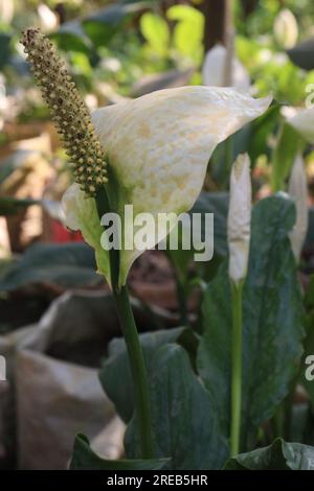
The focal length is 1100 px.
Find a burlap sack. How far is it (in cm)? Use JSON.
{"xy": [64, 379], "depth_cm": 124.2}
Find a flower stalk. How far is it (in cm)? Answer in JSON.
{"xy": [90, 186], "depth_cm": 60.6}
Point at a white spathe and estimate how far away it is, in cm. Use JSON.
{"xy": [160, 155], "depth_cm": 59.5}
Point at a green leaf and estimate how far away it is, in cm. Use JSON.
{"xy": [259, 321], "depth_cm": 83.4}
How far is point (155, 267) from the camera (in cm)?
159.2
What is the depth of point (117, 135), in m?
0.624
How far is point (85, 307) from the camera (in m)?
1.364
